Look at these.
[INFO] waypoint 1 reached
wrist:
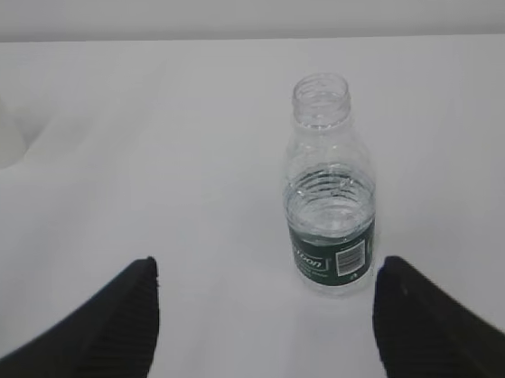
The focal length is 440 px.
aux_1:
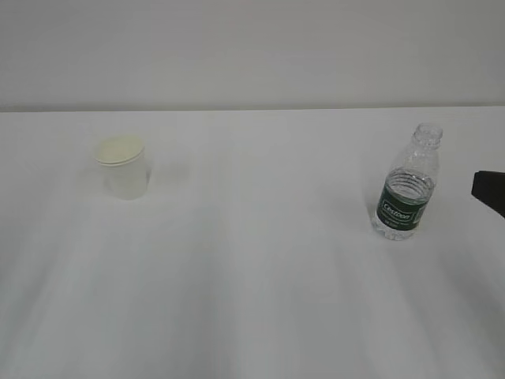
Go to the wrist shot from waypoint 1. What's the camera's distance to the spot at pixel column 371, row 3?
around 52.7 cm
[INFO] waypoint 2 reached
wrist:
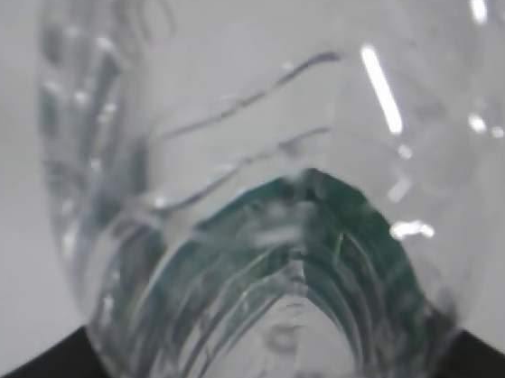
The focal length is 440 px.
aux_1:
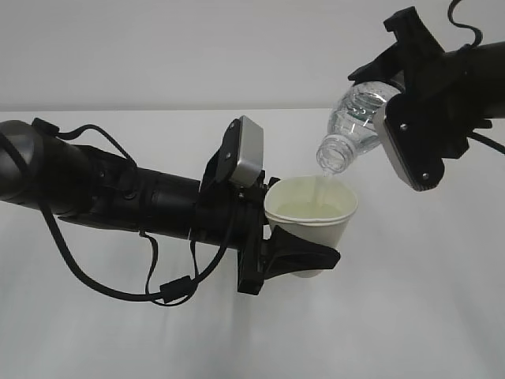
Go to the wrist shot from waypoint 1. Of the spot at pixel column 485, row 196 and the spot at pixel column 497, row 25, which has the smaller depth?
the spot at pixel column 485, row 196
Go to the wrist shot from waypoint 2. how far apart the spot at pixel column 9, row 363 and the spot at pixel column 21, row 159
around 18.1 cm
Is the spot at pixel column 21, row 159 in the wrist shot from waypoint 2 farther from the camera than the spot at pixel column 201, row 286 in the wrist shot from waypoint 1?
no
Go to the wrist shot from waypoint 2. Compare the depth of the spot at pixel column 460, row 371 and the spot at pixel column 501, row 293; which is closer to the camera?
the spot at pixel column 460, row 371
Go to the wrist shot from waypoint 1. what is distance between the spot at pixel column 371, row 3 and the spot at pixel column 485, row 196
around 28.6 cm
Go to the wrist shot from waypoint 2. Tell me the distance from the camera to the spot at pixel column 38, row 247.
around 34.0 cm
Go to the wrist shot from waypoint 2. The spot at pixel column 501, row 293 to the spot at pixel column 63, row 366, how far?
around 33.0 cm
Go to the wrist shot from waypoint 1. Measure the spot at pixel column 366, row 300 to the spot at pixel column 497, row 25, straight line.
around 38.8 cm
